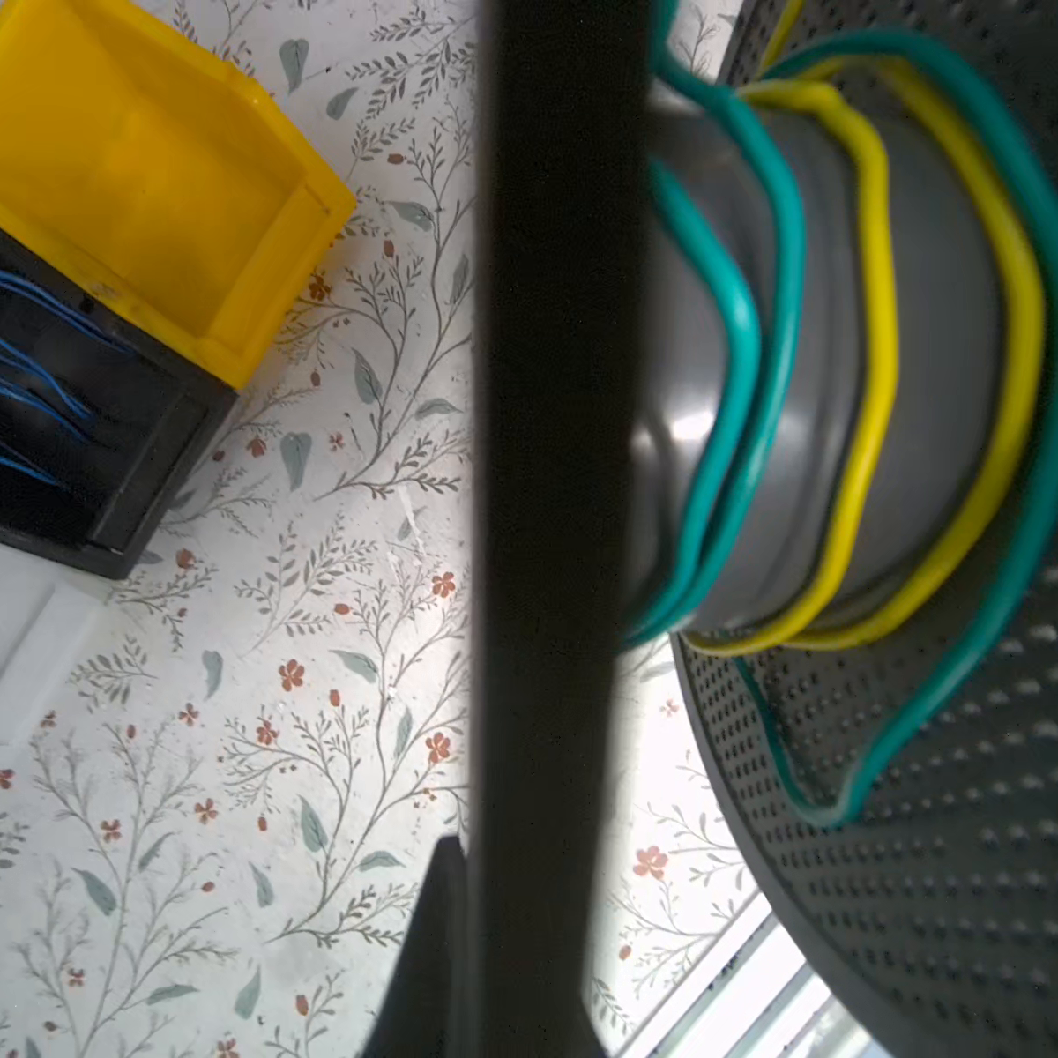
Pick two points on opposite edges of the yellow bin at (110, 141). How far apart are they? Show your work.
Real span ~ 12.1 cm
Edge pixels: (70, 278), (212, 55)
Span in pixels = sqrt((212 - 70)**2 + (278 - 55)**2) = 264 px
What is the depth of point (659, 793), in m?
0.332
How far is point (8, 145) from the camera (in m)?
0.321
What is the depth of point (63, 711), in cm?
36.8
